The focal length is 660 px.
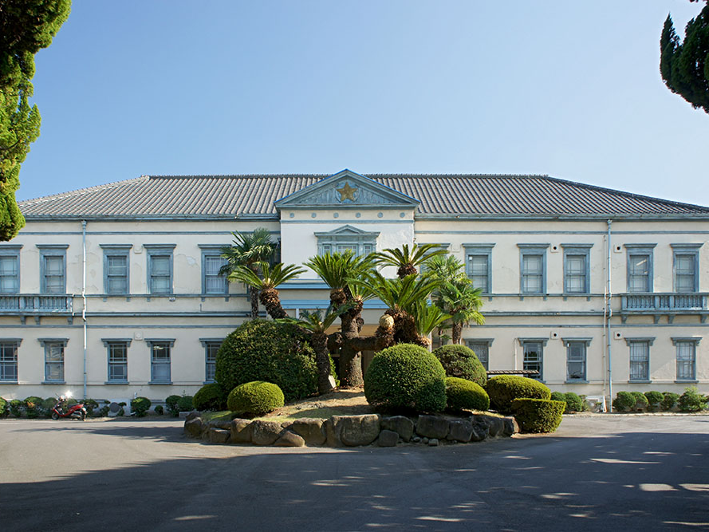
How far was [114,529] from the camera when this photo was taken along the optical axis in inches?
312

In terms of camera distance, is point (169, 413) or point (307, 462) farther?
point (169, 413)

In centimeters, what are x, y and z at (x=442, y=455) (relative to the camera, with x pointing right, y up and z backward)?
(188, -407, -1424)

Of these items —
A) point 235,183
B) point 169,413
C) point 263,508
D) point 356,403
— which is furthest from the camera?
point 235,183

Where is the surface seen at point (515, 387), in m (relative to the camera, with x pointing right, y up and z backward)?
(4.66, -3.51, -19.25)

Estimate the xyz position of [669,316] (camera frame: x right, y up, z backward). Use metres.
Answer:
(13.84, -2.21, -29.28)

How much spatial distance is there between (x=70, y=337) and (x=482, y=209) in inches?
754

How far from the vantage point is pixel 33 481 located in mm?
11007

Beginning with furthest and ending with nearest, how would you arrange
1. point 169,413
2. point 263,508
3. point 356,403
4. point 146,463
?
point 169,413 → point 356,403 → point 146,463 → point 263,508

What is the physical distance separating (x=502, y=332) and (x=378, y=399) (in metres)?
14.0

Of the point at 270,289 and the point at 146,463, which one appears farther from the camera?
the point at 270,289

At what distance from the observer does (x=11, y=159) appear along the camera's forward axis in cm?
1239

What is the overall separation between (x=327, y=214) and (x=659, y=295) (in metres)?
15.0

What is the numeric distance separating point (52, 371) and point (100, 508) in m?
22.2

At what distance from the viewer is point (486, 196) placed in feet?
106

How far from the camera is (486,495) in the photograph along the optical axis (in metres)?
9.92

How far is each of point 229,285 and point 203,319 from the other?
187 centimetres

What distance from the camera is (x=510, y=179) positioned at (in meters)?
35.3

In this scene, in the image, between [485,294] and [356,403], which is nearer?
[356,403]

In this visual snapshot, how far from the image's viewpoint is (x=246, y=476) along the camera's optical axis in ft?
38.0

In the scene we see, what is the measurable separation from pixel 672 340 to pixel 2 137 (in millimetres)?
27279

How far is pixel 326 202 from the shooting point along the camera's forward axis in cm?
2876

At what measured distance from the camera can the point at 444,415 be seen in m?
17.6
